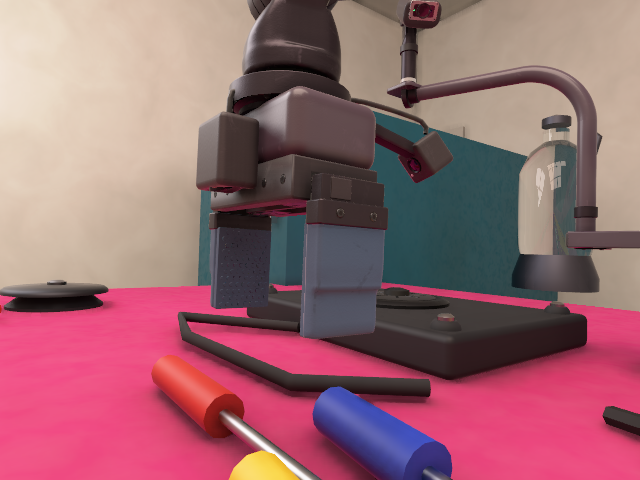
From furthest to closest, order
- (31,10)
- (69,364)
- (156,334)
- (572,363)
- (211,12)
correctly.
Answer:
(211,12) > (31,10) > (156,334) > (572,363) > (69,364)

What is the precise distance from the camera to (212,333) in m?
0.672

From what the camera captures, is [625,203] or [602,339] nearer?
[602,339]

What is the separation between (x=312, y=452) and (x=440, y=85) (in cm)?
66.6

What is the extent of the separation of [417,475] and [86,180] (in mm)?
2544

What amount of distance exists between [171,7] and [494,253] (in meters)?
2.421

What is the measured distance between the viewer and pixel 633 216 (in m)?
2.551

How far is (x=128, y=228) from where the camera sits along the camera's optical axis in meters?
2.470

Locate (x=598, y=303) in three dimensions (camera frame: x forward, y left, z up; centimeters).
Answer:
(268.5, -175.8, -40.1)

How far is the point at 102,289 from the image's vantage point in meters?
0.914

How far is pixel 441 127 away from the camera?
371.2cm

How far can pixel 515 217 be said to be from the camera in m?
2.479

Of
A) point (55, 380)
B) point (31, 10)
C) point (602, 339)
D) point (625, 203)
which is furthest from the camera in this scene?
point (625, 203)

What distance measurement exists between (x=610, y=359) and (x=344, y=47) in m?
3.343

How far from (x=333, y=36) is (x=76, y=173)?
2483 millimetres

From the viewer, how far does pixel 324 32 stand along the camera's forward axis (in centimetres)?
22.9

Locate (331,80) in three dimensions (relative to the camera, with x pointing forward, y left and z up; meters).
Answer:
(0.219, -0.006, 0.082)

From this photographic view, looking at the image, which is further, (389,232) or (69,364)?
(389,232)

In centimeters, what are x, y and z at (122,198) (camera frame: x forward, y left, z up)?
(245.1, 113.8, 23.9)

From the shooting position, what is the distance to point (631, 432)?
32.9 centimetres

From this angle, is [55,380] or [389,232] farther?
[389,232]

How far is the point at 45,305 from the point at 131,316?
183mm

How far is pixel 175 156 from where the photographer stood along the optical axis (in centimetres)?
263.1
